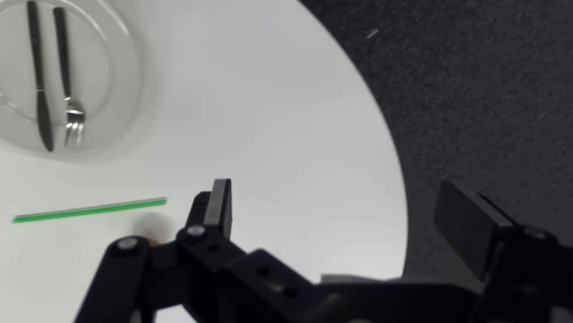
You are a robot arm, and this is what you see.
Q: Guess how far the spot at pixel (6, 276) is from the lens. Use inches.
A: ~24.8 in.
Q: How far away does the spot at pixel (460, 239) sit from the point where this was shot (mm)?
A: ~146 mm.
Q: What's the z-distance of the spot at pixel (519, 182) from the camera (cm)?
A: ~156.4 cm.
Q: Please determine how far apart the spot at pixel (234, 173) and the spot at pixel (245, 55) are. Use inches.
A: ~7.2 in.
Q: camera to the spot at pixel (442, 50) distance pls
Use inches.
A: ~51.5 in.
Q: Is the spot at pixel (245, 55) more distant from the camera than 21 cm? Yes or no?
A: Yes.
